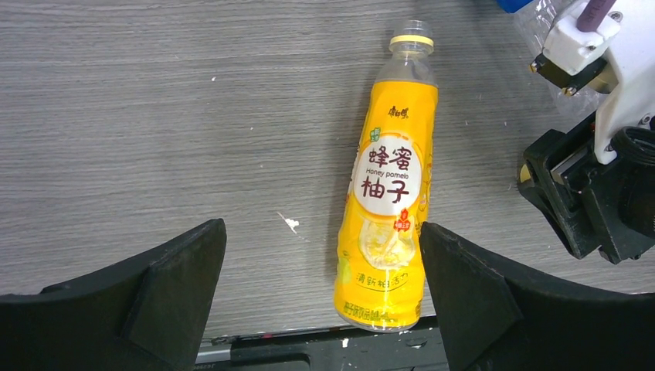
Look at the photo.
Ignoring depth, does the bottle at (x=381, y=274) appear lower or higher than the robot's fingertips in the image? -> lower
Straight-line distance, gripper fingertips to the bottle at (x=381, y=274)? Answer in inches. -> 3.8
